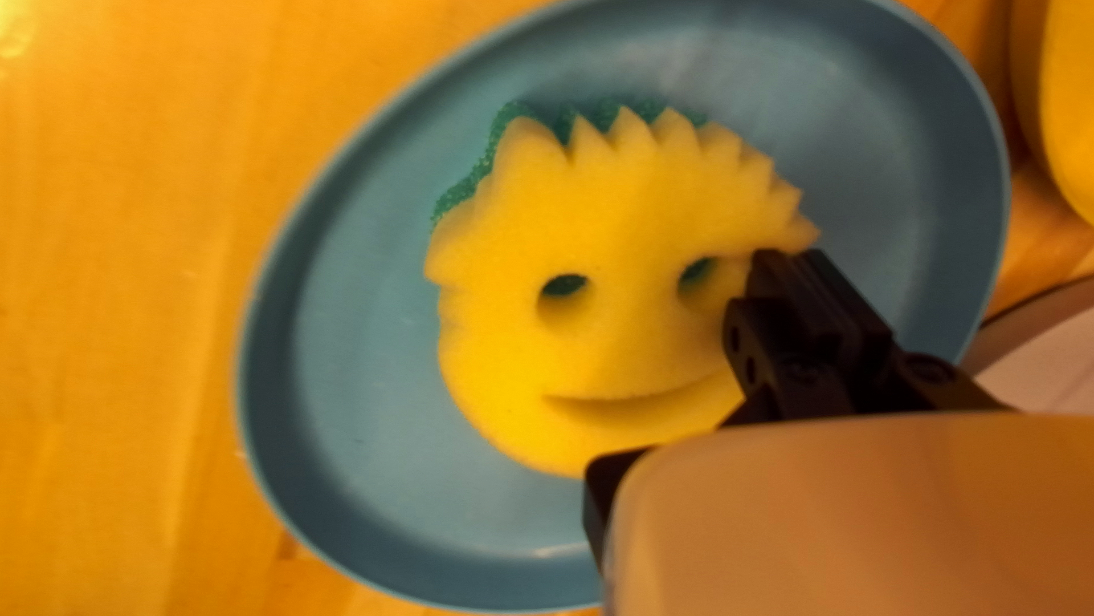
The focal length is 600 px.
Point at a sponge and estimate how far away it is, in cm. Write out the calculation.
Pixel: (622, 332)
Endpoints: (521, 463), (679, 112)
Size in the image = √((679 - 521)² + (463 - 112)²) = 385 px
Real size ≈ 10.1 cm
Depth = focal length · real size / size in the image = 600 · 10.1 / 385 = 15.7 cm
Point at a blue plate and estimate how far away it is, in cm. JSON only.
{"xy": [342, 388], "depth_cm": 19.4}
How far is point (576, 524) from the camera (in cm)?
26.5
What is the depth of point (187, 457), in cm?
19.9
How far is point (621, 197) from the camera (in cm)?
13.7
